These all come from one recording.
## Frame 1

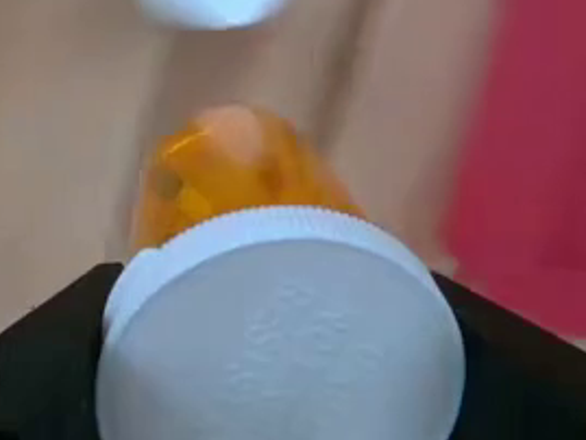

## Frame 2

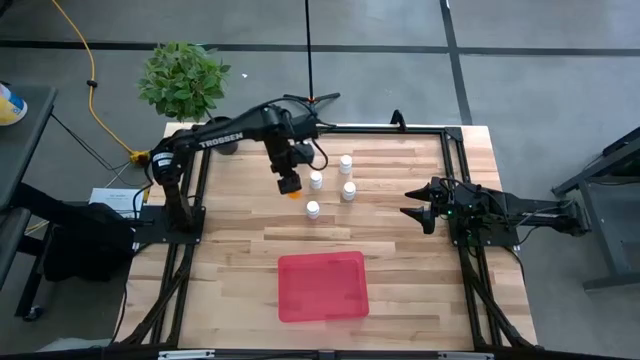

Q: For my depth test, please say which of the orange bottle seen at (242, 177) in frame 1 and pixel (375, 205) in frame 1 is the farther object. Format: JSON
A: {"estimate": "pixel (375, 205) in frame 1"}
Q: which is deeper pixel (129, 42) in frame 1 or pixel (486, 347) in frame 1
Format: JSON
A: {"estimate": "pixel (129, 42) in frame 1"}
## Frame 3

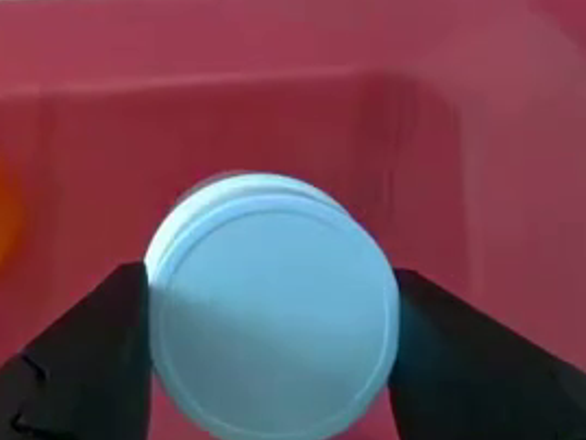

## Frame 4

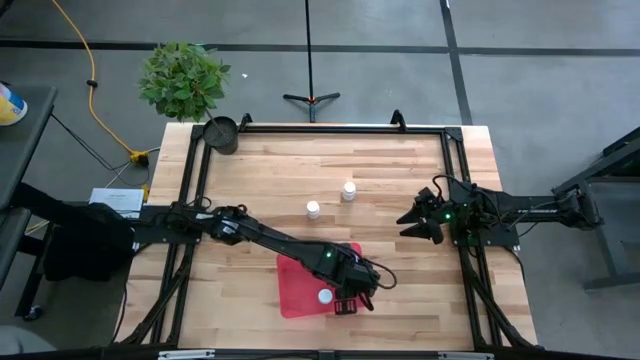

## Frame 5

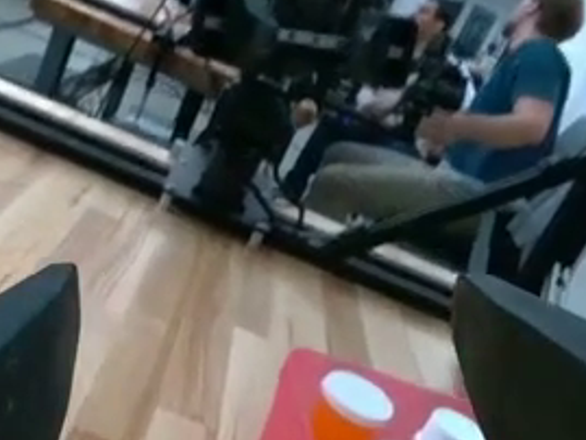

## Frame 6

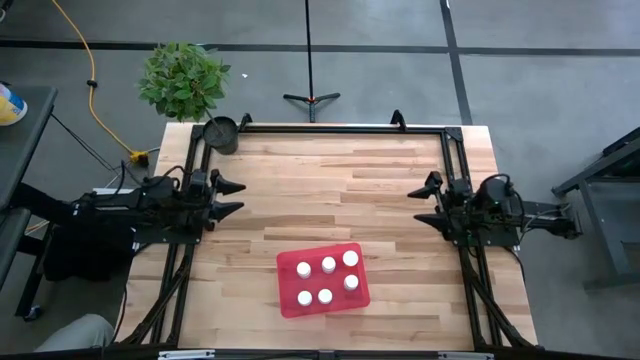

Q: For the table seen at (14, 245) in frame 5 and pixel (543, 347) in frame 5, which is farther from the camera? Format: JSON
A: {"estimate": "table seen at (14, 245) in frame 5"}
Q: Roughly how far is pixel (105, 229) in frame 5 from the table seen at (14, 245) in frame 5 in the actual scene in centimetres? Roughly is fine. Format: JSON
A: {"estimate_cm": 11}
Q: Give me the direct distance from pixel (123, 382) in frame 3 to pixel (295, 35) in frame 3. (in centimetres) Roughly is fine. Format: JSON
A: {"estimate_cm": 12}
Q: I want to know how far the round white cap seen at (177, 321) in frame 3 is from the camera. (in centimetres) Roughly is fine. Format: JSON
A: {"estimate_cm": 9}
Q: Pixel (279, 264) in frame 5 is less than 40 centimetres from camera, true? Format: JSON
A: {"estimate": false}
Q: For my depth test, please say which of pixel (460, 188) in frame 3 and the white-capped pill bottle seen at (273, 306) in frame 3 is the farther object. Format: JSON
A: {"estimate": "pixel (460, 188) in frame 3"}
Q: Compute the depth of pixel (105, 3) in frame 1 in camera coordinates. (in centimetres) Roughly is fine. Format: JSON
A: {"estimate_cm": 26}
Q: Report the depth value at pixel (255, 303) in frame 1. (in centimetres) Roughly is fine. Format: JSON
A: {"estimate_cm": 8}
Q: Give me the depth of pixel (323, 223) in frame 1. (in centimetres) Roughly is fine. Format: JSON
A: {"estimate_cm": 8}
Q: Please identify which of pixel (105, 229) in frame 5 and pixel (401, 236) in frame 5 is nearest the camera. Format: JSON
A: {"estimate": "pixel (105, 229) in frame 5"}
